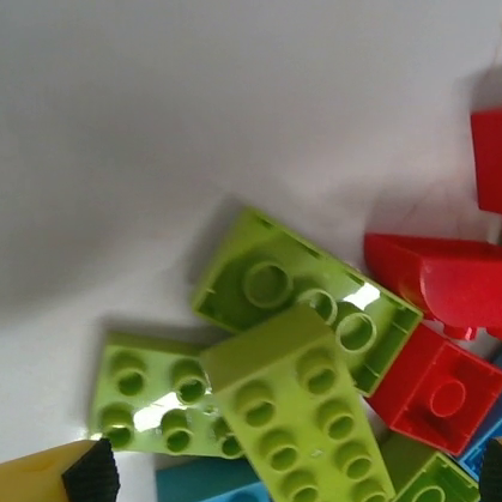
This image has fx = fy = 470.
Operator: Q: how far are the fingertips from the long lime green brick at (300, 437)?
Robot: 2.5 cm
